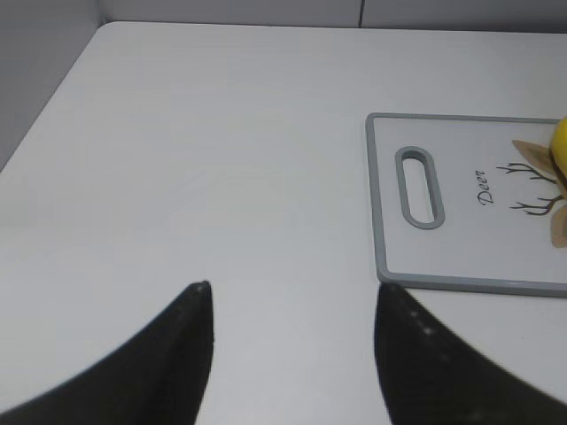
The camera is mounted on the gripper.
I want to know how far the point at (x=351, y=381) is from the camera.
32.6 centimetres
What's the depth to the point at (x=125, y=142)?
49.7 centimetres
distance from camera to the point at (x=99, y=57)?
60.9 centimetres
